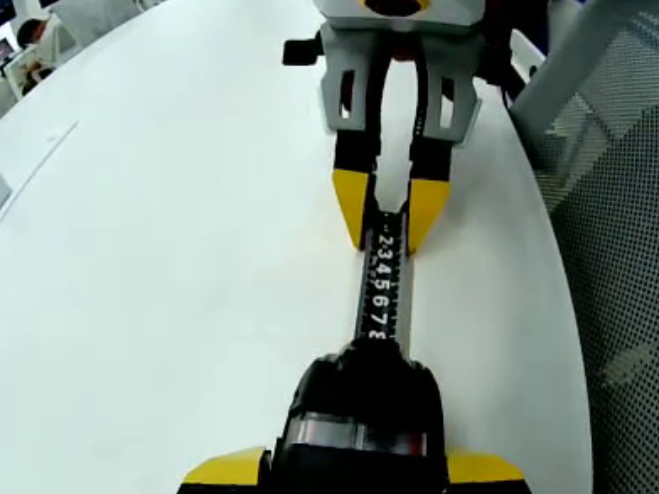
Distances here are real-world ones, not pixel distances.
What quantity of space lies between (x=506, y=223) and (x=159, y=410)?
0.242m

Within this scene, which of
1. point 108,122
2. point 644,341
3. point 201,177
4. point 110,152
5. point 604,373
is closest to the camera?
point 644,341

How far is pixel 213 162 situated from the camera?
0.291 meters

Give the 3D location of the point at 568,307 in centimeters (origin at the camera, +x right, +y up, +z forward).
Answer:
(14.1, -3.4, 17.6)

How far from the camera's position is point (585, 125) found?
0.239 metres

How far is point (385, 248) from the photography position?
0.674 feet

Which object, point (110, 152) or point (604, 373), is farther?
point (110, 152)

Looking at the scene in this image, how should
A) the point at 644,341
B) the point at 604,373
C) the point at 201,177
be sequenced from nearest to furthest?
the point at 644,341
the point at 604,373
the point at 201,177

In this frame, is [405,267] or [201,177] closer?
[405,267]

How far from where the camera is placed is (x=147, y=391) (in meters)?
0.171

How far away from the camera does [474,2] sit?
0.108 metres

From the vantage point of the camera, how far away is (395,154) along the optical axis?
274 mm

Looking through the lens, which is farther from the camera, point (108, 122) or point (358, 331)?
point (108, 122)

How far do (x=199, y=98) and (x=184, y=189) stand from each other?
6.83 inches

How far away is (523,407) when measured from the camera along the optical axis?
0.479ft

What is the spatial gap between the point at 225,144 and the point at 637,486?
39.0 centimetres

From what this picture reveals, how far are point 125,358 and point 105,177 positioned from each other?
0.685ft

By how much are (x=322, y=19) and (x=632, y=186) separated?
576mm

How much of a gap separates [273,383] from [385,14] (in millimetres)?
178

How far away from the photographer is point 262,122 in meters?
0.324

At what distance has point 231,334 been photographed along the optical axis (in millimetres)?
189

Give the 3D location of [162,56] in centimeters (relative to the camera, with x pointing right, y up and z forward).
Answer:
(-31.1, 35.0, 54.0)

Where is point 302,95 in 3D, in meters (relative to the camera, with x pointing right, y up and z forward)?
(-0.031, 0.159, 0.353)
